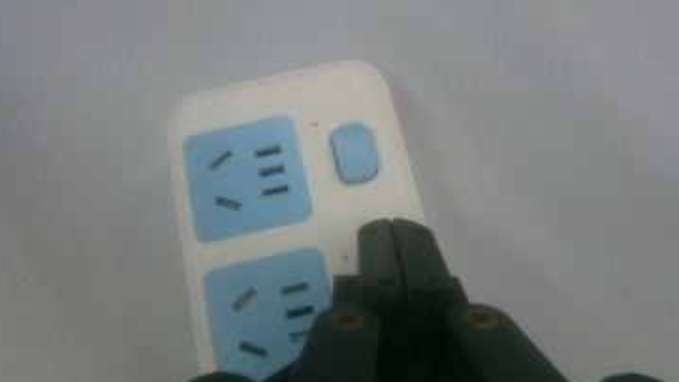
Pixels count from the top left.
### Estimate, in the real 3D scene, the distance from the strip seen at column 239, row 189 to the blue switch seen at column 354, row 153. I need it in centimetres.
3.5

### Edge to edge, how wide is the blue switch? I need it in centimetres.
1.2

